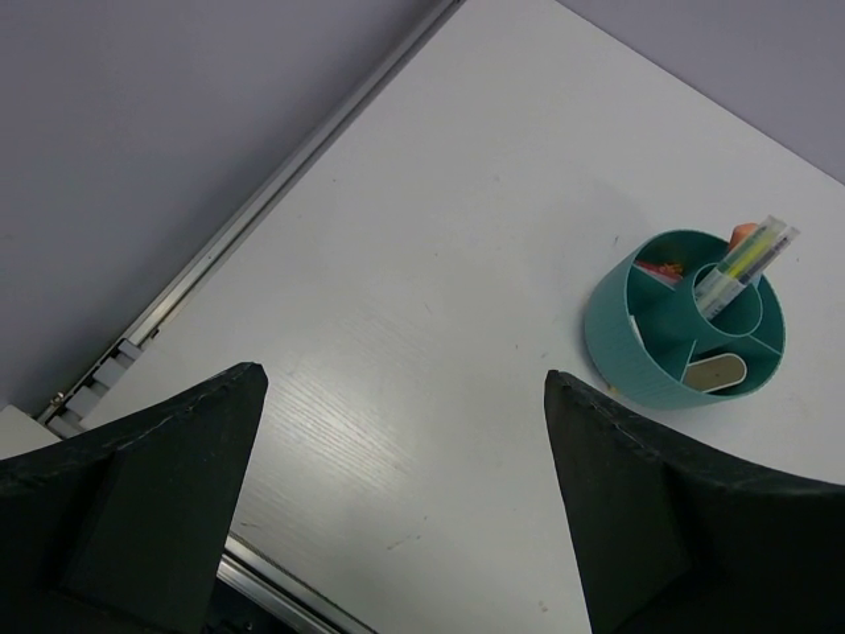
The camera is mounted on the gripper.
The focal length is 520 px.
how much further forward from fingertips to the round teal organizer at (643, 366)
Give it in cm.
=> 15.4
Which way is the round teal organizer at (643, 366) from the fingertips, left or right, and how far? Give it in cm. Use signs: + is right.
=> 18.1
